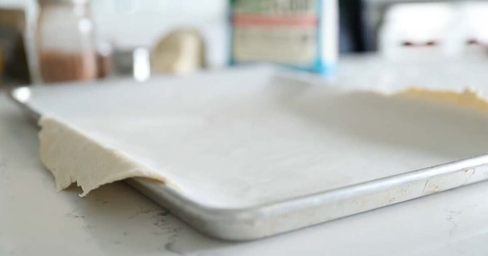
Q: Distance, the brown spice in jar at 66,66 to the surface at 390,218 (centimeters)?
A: approx. 60.9 centimeters
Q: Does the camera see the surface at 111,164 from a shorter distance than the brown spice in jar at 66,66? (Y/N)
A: Y
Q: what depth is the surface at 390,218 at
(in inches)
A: approx. 28.2 inches
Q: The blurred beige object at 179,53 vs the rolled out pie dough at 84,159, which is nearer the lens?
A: the rolled out pie dough
